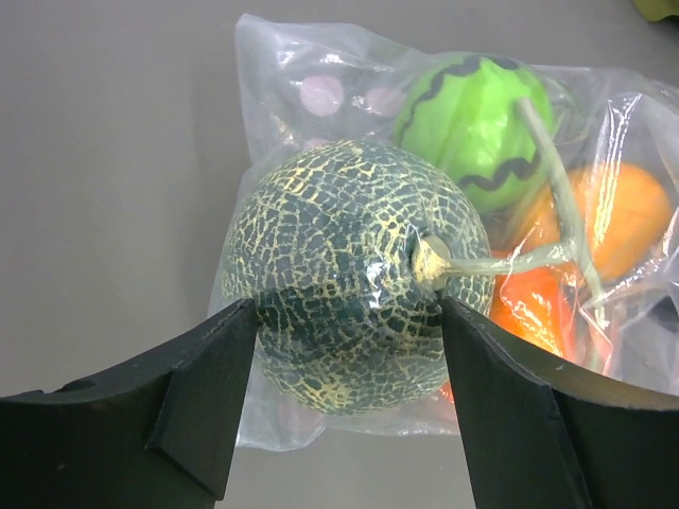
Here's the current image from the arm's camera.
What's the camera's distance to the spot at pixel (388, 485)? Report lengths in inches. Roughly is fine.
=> approx. 10 inches
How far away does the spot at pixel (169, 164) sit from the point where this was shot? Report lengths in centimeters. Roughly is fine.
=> approx. 25 centimeters
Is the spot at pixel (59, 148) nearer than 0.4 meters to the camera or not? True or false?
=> true
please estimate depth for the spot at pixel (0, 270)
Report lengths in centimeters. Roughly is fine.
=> approx. 23 centimeters
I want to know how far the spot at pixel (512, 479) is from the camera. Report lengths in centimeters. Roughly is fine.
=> approx. 9 centimeters
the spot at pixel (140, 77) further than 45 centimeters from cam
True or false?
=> false
